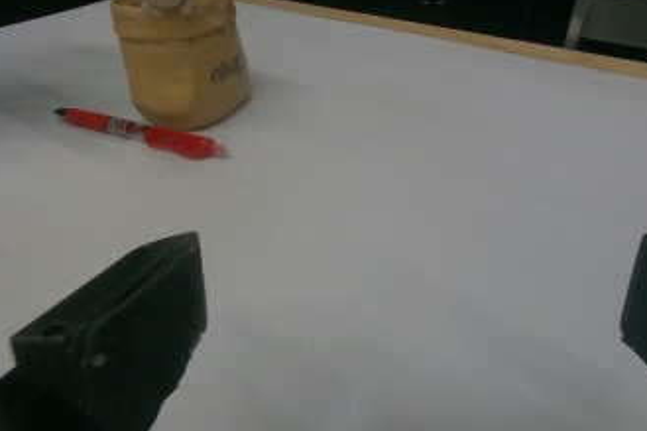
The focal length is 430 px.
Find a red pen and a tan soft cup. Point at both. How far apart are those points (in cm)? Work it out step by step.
Red pen: pixel (193, 146), depth ≈ 26.5 cm
Tan soft cup: pixel (185, 63), depth ≈ 26.9 cm
Offset across the image ≈ 5.4 cm
Depth offset = 26.9 − 26.5 = 0.4 cm
Distance = √(offset across the image² + depth offset²) = √(5.4² + 0.4²) = 5.4 cm
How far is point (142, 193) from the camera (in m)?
0.243
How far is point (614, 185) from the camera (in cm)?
24.0
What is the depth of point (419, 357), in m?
0.163
